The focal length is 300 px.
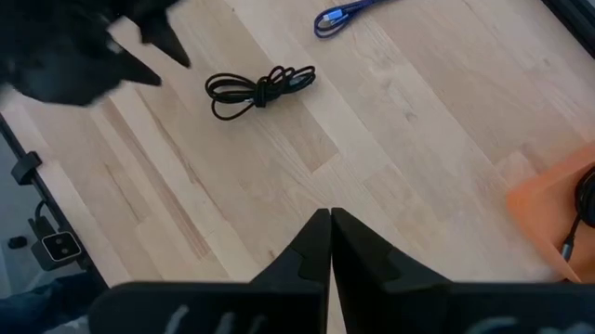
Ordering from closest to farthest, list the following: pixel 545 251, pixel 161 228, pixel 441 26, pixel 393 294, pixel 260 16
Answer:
pixel 393 294 → pixel 545 251 → pixel 441 26 → pixel 260 16 → pixel 161 228

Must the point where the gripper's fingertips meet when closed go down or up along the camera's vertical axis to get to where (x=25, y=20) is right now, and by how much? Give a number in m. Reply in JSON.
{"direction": "up", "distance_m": 0.114}

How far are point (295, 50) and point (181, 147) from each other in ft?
0.713

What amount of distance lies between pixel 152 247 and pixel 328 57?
38.3 cm

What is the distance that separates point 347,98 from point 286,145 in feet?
0.336

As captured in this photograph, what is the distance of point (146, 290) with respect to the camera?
0.035 meters

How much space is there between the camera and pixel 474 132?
1.213 feet

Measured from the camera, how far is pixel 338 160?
40.3 centimetres

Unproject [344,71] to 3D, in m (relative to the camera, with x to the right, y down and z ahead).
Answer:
(0.061, -0.128, 0.400)

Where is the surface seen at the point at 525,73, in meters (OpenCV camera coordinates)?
(0.273, -0.114, 0.357)

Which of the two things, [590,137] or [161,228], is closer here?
[590,137]

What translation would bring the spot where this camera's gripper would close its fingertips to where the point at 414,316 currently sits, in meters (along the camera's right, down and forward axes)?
(0.006, 0.003, -0.065)

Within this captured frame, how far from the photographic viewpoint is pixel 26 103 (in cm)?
50.1

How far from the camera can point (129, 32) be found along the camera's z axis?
461 mm

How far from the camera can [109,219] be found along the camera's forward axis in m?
0.473

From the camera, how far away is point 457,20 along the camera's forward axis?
37.1cm

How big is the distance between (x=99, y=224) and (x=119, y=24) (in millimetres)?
318

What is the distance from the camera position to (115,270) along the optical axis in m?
0.472

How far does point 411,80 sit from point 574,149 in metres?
0.203

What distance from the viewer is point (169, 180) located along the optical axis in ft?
1.480

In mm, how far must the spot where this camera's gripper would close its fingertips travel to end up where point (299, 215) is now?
309

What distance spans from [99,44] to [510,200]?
0.444 meters

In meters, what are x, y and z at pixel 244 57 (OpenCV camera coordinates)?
(-0.077, -0.157, 0.426)

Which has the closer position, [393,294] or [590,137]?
[393,294]

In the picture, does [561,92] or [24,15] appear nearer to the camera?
[24,15]

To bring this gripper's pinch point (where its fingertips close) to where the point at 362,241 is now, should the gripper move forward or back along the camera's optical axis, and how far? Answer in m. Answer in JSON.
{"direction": "back", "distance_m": 0.033}

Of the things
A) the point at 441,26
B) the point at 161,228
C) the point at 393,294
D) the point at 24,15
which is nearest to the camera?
the point at 393,294
